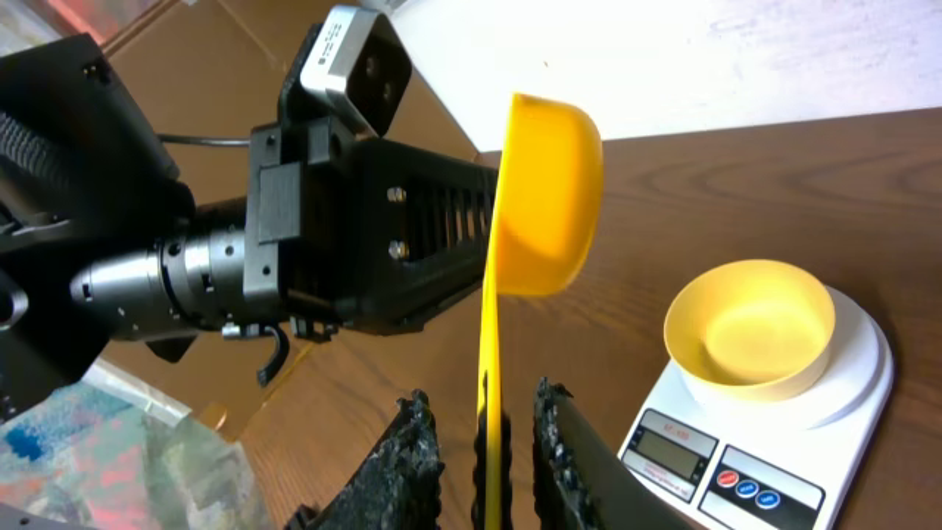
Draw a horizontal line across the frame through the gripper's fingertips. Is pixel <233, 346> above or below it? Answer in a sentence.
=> In the frame, pixel <233, 346> is above the gripper's fingertips.
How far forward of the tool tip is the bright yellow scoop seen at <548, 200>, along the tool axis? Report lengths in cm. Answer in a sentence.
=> Ignoring sideways offset, the bright yellow scoop seen at <548, 200> is ahead of the fingertips along the gripper's axis by 4.5 cm.
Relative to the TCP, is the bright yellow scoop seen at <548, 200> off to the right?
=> Yes.
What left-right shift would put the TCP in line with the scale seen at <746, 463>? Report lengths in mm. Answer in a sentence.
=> Taken left-right from the claw, the scale seen at <746, 463> is located 207 mm to the right.
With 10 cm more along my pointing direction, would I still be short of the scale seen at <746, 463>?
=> Yes.
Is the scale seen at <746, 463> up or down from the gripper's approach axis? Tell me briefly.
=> Shift down.
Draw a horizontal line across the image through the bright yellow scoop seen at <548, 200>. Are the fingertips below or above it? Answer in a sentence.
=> The fingertips appear below the bright yellow scoop seen at <548, 200> in the image.
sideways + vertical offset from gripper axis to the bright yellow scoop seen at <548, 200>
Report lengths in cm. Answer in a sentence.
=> The gripper should go 2.0 cm to the right and 3.5 cm up.
